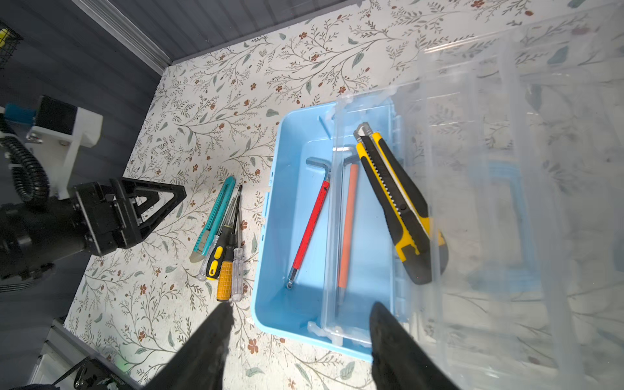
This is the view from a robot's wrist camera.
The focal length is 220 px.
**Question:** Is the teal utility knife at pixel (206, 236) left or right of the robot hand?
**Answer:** Left

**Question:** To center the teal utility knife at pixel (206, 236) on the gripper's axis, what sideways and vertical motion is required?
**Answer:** Left 16.4 centimeters / down 15.7 centimeters

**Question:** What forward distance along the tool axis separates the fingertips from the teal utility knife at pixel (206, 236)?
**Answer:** About 25.4 centimeters

